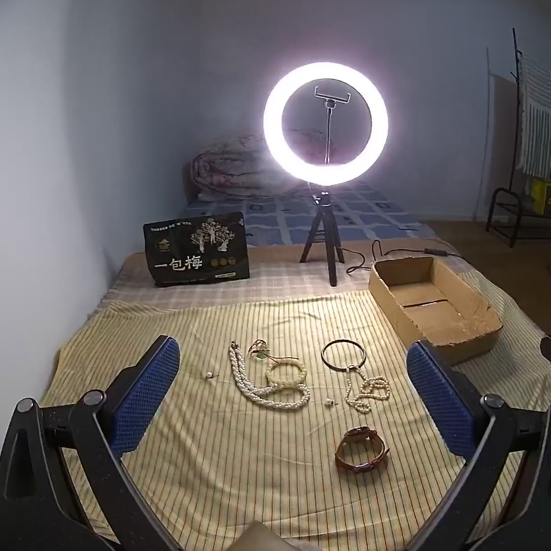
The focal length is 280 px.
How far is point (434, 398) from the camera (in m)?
0.080
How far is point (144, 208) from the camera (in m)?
0.822
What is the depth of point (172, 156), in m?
1.065
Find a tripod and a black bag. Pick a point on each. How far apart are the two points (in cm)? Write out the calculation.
Tripod: at (327, 234), depth ≈ 61.0 cm
Black bag: at (187, 250), depth ≈ 59.3 cm
Difference in the image plane ≈ 31.5 cm
Depth difference = 61.0 - 59.3 = 1.7 cm
Total distance = √(difference in the image plane² + depth difference²) = √(31.5² + 1.7²) = 31.5 cm
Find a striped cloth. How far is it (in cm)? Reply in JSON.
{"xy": [217, 464], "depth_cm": 25.7}
